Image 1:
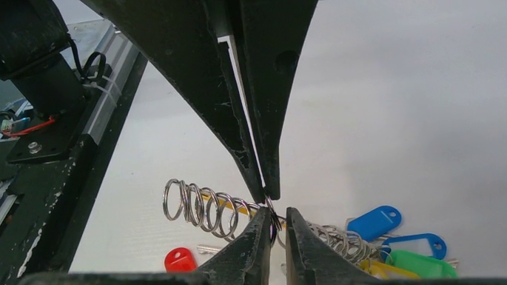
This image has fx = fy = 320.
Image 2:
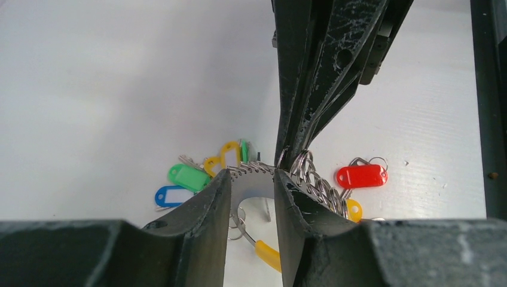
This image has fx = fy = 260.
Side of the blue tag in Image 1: right.
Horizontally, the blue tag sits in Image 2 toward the left.
